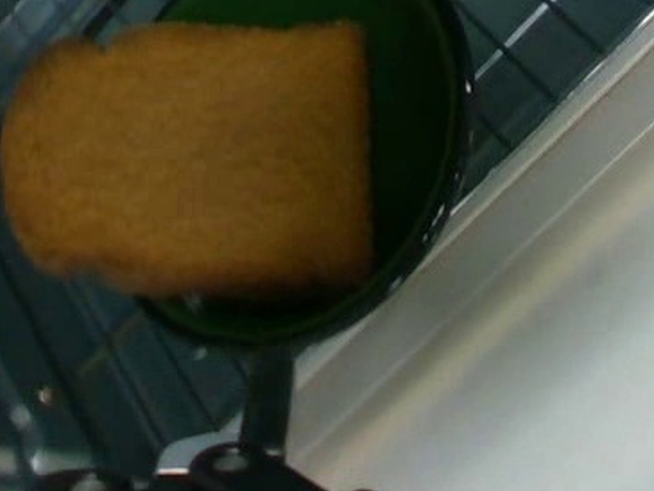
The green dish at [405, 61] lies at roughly 15.2 in from the camera.
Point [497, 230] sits 15.5 in from the camera.
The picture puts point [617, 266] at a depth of 16.5 in.
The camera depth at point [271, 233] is 15.2 in.
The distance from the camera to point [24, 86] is 15.7 in.
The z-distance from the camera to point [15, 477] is 16.3 in.
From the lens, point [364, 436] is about 15.9 in away.
